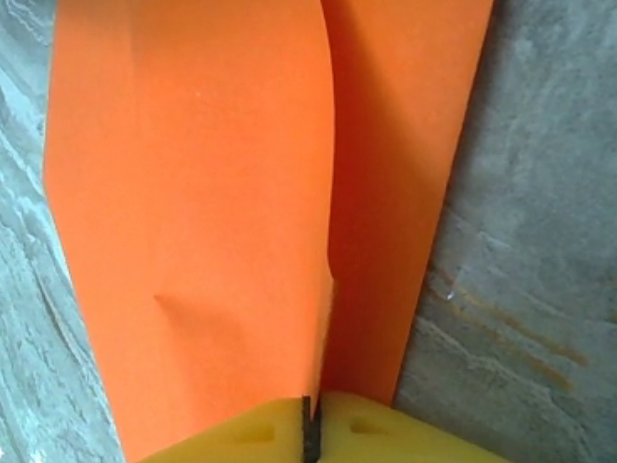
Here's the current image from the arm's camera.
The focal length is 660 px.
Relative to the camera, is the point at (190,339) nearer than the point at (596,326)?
No
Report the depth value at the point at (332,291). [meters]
0.087
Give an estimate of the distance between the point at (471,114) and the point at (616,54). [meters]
0.016
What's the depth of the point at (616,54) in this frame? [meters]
0.062
